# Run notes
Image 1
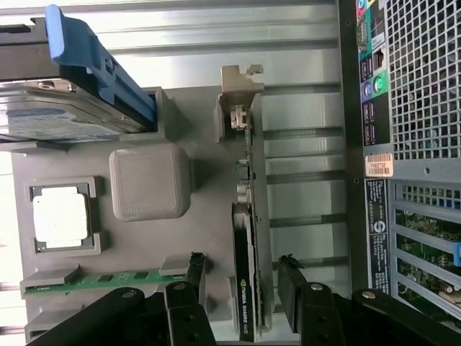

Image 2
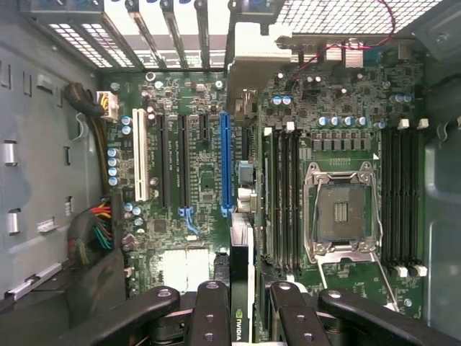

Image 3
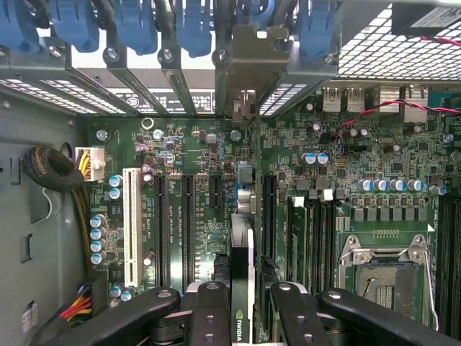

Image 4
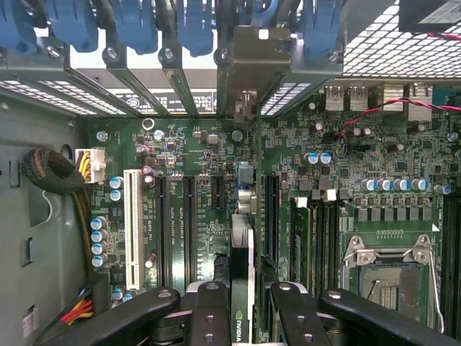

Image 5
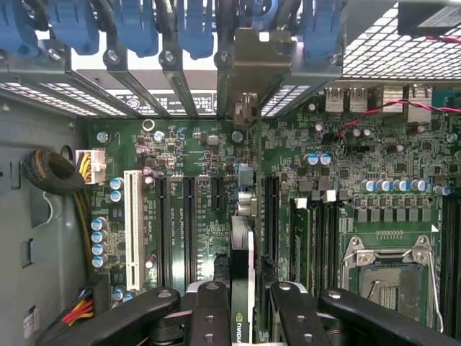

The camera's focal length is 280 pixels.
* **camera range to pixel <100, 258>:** 20.6 centimeters.
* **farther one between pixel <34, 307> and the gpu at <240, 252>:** Pixel <34, 307>.
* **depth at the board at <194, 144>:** 21.3 centimeters.
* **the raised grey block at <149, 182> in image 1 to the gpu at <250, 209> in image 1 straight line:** 8.2 centimeters.
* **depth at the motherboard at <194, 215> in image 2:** 28.2 centimeters.
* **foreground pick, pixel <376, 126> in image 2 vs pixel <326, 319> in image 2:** Pixel <326, 319> in image 2.
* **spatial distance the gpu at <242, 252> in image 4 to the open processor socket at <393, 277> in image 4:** 16.0 centimeters.
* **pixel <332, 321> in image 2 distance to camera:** 9.4 centimeters.
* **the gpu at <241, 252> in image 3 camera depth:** 13.8 centimeters.
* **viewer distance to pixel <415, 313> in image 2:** 30.0 centimeters.
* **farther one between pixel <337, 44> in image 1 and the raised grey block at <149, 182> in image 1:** Pixel <337, 44> in image 1.
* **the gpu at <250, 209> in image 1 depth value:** 17.6 centimeters.
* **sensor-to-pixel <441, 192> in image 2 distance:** 27.6 centimeters.
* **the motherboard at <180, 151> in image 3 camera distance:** 21.5 centimeters.
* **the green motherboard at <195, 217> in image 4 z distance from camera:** 21.5 centimeters.
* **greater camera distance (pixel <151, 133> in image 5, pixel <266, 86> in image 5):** Pixel <151, 133> in image 5.
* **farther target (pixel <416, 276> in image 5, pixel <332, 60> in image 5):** Pixel <416, 276> in image 5.
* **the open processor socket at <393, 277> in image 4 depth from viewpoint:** 22.3 centimeters.
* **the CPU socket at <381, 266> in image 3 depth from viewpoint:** 22.5 centimeters.
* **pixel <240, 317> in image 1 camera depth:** 18.2 centimeters.
